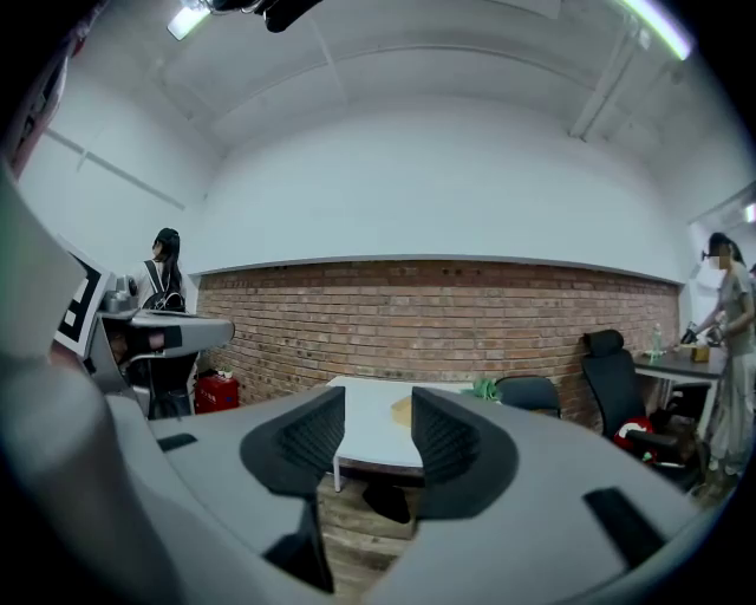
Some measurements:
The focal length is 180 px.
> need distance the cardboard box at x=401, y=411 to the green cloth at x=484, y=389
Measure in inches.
13.7 inches
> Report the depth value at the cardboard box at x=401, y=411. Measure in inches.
20.7 inches
